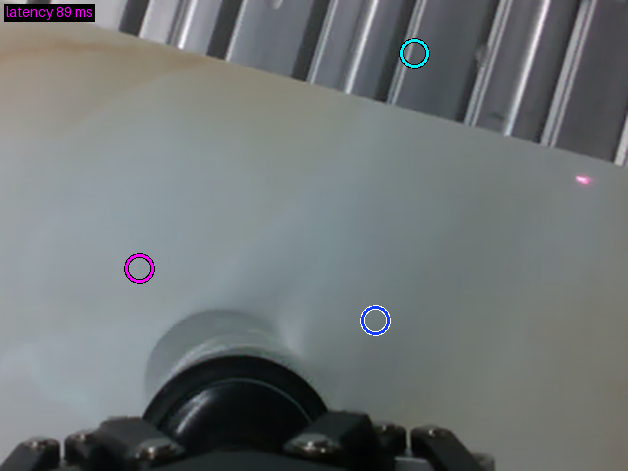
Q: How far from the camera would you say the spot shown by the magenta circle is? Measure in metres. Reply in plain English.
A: The range from the camera to the spot shown by the magenta circle is 0.359 m.
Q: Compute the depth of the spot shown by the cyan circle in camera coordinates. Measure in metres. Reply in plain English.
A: From where the picture was taken, the spot shown by the cyan circle is about 0.387 m away.
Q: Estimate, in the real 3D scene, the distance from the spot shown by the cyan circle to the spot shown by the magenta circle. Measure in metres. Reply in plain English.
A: A straight line from the spot shown by the cyan circle to the spot shown by the magenta circle would be 0.161 m long.
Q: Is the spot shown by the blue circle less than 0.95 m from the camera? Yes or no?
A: yes
